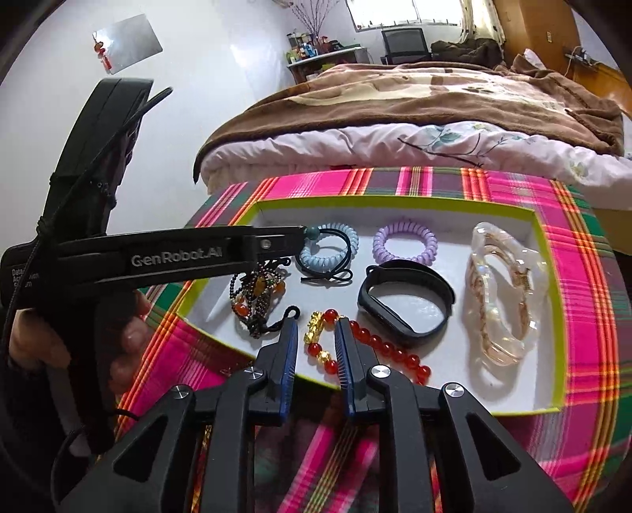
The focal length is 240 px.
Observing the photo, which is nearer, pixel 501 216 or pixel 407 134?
pixel 501 216

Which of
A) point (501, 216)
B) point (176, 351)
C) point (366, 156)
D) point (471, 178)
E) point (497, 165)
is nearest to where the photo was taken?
point (501, 216)

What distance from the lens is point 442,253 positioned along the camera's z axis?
6.93 inches

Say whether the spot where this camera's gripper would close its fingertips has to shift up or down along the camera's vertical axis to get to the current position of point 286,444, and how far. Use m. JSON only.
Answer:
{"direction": "down", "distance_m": 0.078}

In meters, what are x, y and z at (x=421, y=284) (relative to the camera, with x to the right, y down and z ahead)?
(0.076, 0.014, 0.161)

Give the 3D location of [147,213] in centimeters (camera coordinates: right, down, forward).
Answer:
(-92.5, -28.7, 109.8)

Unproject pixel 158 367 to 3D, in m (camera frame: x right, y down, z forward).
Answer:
(-0.156, 0.104, 0.192)

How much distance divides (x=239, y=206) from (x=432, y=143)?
1.343 ft

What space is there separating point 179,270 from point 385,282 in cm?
14.0

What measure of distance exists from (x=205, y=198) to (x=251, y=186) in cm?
128.3

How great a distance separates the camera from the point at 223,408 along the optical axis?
0.197 ft

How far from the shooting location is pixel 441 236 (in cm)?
18.4

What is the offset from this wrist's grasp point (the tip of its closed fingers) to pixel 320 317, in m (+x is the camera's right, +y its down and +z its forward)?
(0.003, 0.000, 0.037)

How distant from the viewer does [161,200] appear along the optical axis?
116.5 cm

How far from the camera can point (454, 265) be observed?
0.542ft

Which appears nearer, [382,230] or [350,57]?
[382,230]

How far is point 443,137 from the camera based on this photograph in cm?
41.2

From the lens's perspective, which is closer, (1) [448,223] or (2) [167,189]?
(1) [448,223]

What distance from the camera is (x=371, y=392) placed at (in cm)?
7.4

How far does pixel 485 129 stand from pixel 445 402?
56.7 centimetres

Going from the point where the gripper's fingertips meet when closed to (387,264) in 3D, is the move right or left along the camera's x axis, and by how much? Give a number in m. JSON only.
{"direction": "right", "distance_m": 0.051}

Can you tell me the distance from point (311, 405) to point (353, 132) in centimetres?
56.8

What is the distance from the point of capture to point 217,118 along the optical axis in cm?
137.6

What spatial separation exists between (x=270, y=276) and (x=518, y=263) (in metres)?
0.18

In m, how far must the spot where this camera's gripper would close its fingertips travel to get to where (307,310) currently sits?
0.06

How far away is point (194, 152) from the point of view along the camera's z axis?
1.29 meters

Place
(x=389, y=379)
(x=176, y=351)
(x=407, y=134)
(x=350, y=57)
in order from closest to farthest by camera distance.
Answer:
(x=389, y=379) → (x=176, y=351) → (x=407, y=134) → (x=350, y=57)
